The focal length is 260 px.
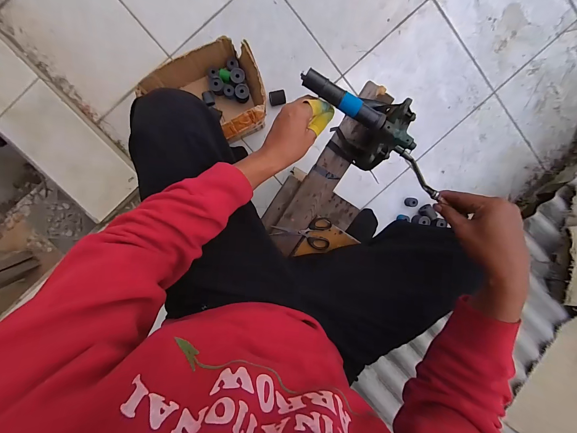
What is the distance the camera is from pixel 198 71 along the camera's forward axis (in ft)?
2.630

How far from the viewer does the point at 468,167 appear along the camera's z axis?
987mm

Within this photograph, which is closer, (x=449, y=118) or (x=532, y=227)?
(x=532, y=227)

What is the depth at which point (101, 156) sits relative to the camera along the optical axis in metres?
0.815

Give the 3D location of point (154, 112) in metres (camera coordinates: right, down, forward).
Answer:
(-0.215, -0.166, 0.420)

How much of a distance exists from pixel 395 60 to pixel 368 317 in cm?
84.8

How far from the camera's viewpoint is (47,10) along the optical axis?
31.54 inches

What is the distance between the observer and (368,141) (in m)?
0.533

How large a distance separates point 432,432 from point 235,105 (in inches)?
35.82

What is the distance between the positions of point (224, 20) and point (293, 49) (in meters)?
0.236

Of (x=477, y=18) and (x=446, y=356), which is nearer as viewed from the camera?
(x=446, y=356)

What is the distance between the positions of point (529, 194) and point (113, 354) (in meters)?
1.356

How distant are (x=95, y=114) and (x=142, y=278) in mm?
813

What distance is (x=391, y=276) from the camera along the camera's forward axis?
59.2 cm

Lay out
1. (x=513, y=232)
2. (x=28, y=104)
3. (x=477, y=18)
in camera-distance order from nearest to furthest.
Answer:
(x=513, y=232), (x=28, y=104), (x=477, y=18)

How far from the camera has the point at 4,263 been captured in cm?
91.2

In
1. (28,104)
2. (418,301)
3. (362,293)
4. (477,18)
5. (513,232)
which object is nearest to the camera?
(513,232)

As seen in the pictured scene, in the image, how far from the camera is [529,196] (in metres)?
1.003

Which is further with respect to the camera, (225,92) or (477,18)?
(477,18)

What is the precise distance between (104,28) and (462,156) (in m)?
1.294

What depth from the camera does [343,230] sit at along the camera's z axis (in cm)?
64.4

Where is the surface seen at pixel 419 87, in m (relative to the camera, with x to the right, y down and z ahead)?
(0.463, -0.455, 0.921)

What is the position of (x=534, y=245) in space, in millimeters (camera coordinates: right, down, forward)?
(786, 93, 837)
